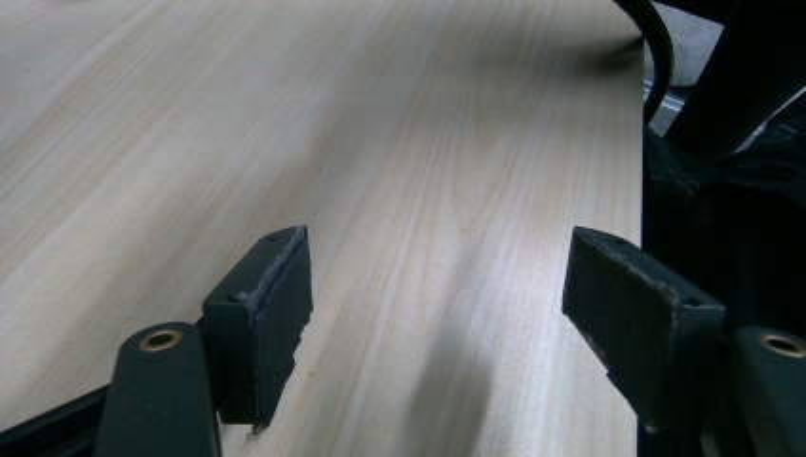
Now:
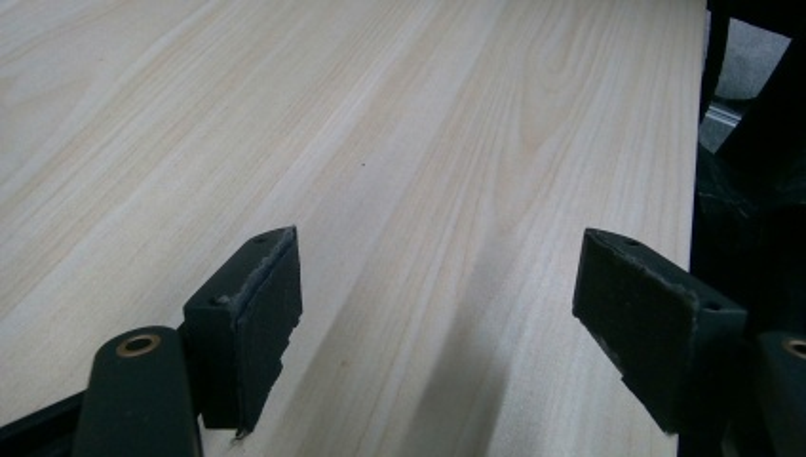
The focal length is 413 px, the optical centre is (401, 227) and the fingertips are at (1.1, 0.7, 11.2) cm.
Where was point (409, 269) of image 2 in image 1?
[371, 273]
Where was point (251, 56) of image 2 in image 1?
[197, 61]
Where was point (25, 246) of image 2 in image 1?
out of view
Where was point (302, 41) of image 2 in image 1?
[250, 45]
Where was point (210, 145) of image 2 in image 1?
[157, 157]
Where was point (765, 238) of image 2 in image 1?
[710, 218]
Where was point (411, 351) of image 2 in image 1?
[378, 355]
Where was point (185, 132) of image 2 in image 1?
[129, 144]
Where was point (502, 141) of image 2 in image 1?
[458, 139]
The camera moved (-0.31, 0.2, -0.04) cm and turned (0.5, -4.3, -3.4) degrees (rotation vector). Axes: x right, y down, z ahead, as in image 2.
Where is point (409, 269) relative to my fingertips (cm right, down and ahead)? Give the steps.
Match in image 1: (371, 273)
Lens distortion: small
Without the rotation = (371, 273) rotated by (-0.5, 4.3, 3.4) degrees = (399, 276)
Disparity in x = 399 − 409 = -10 px
Pixels from centre = 399 − 401 = -2 px
Depth = (focal length × move right − pixels from centre × move ahead) ÷ disparity = (413 × (-0.31) − (-2) × (-0.04)) ÷ (-10) = (-128.03 − 0.08) ÷ (-10) = -128.11 ÷ (-10) = 12.8 cm
Right of the camera = (x − centre x) × depth ÷ focal length = (409 − 401) × 12.8 ÷ 413 = 0.2 cm
Down from the camera = (y − centre y) × depth ÷ focal length = (269 − 227) × 12.8 ÷ 413 = 1.3 cm
Offset = (right, down, depth) − fingertips = (0.2, 1.3, 12.8) − (1.1, 0.7, 11.2) = (-0.9, 0.6, 1.6) cm
Between the fingers? maybe
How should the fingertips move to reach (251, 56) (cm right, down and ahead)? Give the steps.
Match in image 1: (197, 61)
Lens distortion: small
Without the rotation = (197, 61) rotated by (-0.5, 4.3, 3.4) degrees = (244, 60)
Disparity in x = 244 − 251 = -7 px, too small to triangulate
Depth by eye ≈ 17.4 cm
Right of the camera = (x − centre x) × depth ÷ focal length = (251 − 401) × 17.4 ÷ 413 = -6.3 cm
Down from the camera = (y − centre y) × depth ÷ focal length = (56 − 227) × 17.4 ÷ 413 = -7.2 cm
Offset = (right, down, depth) − fingertips = (-6.3, -7.2, 17.4) − (1.1, 0.7, 11.2) = (-7.4, -7.9, 6.2) cm
Between the fingers? no
